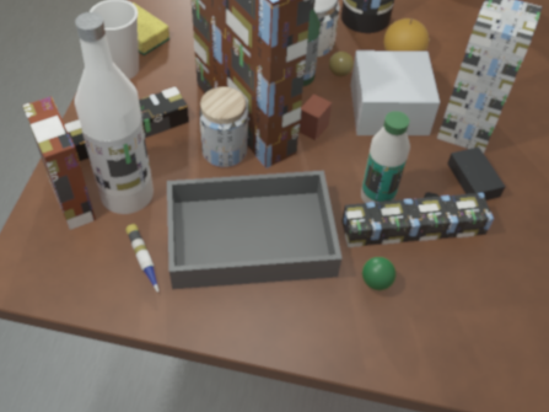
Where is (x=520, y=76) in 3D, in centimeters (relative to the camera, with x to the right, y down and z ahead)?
(40.2, -21.2, 114.0)

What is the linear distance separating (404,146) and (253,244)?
23.5 centimetres

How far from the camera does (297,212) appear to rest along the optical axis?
953 mm

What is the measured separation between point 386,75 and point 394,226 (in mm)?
256

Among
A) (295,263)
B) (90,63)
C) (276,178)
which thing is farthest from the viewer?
(276,178)

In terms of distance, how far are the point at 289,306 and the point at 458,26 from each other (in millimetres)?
641

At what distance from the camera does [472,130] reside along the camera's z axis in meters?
1.01

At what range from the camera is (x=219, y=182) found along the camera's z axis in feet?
3.05

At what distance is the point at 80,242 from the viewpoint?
911mm

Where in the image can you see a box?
(60, 161)

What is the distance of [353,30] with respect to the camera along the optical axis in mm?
1198

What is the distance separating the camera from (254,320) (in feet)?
2.80

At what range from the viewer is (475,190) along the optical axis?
95.9 cm

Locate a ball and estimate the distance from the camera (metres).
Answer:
[340, 64], 1.096 metres

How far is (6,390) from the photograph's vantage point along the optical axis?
5.168 ft

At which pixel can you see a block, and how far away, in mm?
(315, 117), 1002 mm

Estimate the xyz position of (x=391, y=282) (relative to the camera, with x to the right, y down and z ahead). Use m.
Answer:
(0.145, 0.095, 0.861)

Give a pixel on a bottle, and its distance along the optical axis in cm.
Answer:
[111,123], 80.1 cm

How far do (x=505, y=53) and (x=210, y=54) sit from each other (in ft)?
1.33

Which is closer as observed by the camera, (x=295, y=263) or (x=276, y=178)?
(x=295, y=263)
